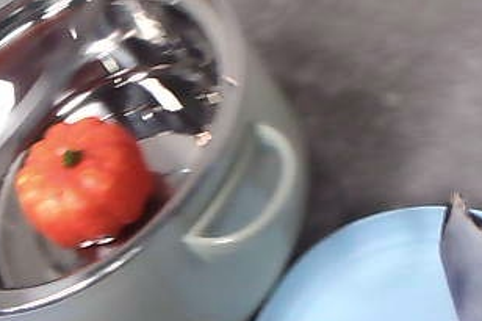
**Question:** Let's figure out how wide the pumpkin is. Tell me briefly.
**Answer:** That'd be about 3.1 inches.

